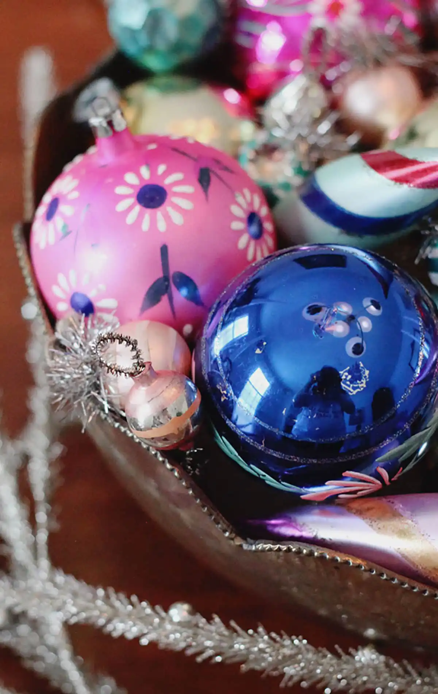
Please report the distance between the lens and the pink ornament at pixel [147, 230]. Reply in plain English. 226 millimetres or so.
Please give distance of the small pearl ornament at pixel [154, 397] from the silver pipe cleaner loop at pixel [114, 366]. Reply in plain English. Close to 12 millimetres.
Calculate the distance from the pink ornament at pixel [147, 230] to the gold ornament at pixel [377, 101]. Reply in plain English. Somewhere around 112 millimetres.
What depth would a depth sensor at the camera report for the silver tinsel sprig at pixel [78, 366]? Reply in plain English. It's 218 millimetres away.
